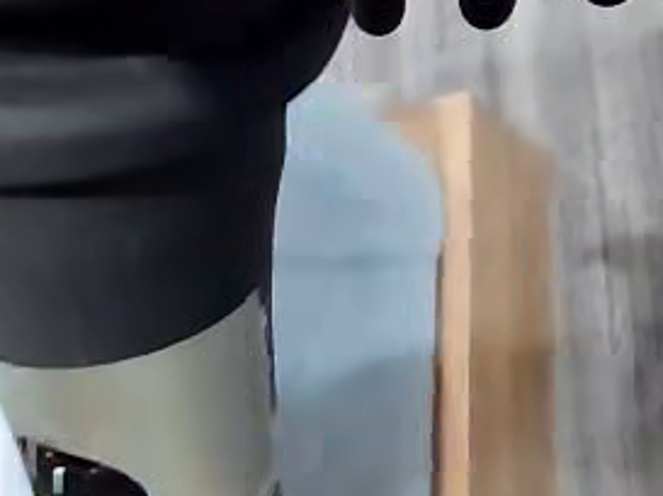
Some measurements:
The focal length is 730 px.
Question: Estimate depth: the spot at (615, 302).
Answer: about 57.6 centimeters

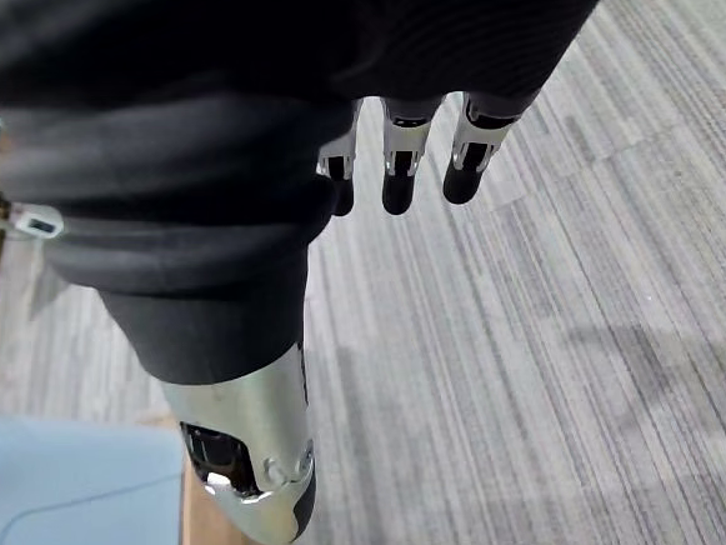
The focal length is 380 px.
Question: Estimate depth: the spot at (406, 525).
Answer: about 52.9 centimeters

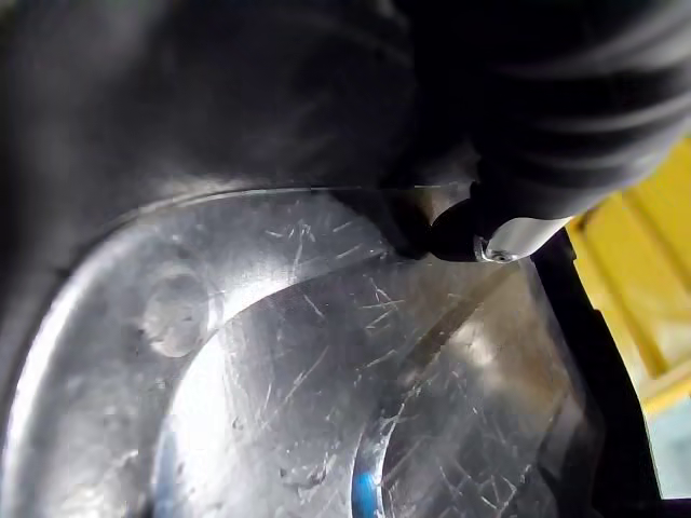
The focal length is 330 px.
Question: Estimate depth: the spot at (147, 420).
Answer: about 6.9 centimeters

